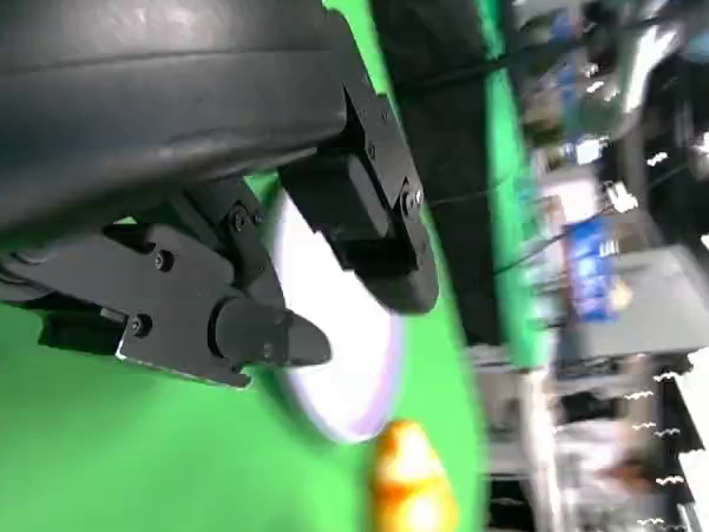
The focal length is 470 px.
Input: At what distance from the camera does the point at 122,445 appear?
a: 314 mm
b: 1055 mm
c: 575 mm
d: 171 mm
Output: d
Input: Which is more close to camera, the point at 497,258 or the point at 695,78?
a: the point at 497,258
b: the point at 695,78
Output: a
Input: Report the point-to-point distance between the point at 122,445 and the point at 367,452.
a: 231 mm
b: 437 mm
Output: a
